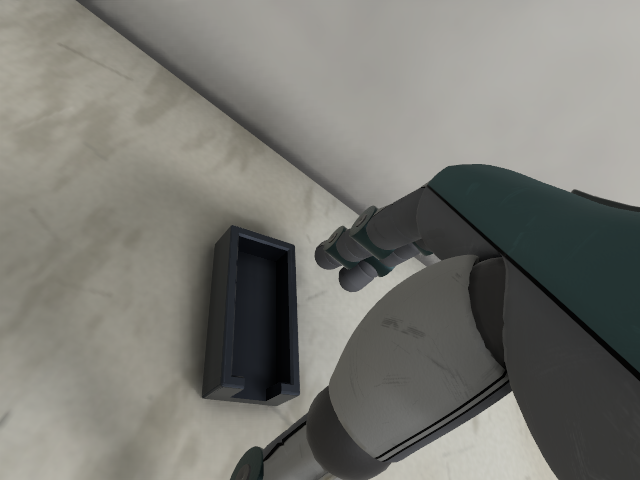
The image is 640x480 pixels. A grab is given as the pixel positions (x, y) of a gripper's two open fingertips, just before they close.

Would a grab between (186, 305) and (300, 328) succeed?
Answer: Yes

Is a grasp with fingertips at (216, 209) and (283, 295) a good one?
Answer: No

